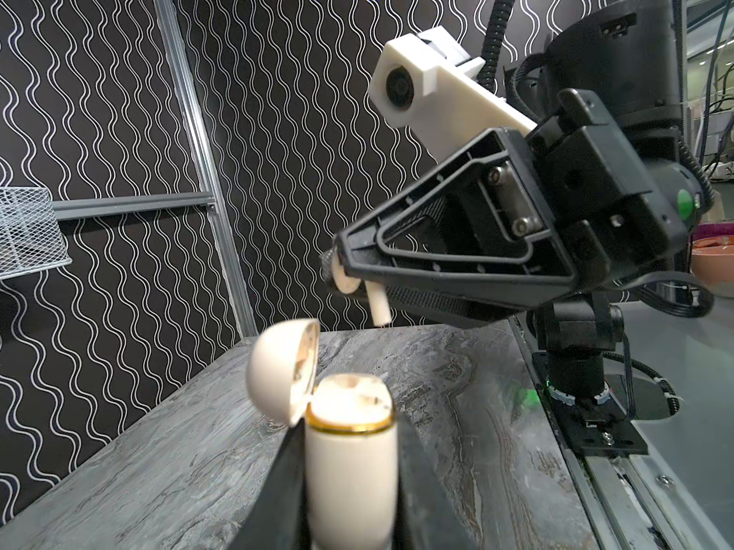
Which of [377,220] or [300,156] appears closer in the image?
[377,220]

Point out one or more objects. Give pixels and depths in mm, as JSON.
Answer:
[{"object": "cream earbud", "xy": [347, 285], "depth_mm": 111}, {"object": "lid", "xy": [279, 372], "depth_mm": 72}]

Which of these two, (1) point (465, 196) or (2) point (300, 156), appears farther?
(2) point (300, 156)

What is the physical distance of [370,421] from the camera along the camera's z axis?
0.068 meters

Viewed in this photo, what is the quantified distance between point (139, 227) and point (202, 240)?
0.569 ft

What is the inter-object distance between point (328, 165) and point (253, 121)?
23.9 centimetres

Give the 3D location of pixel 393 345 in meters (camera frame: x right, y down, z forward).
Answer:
(0.056, 0.142, 0.687)

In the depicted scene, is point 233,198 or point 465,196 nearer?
point 465,196

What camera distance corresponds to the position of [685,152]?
17.3cm

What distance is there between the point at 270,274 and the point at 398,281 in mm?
848

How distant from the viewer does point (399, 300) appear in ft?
0.423

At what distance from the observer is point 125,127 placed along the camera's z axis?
65.9cm

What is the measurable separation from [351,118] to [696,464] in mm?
737

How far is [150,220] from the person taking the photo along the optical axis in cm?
69.7

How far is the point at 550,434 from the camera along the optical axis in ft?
1.297

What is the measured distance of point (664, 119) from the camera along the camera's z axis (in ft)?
0.502

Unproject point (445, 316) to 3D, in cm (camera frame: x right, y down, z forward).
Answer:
(3.5, 1.7, 14.1)

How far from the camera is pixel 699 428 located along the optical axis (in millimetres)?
365
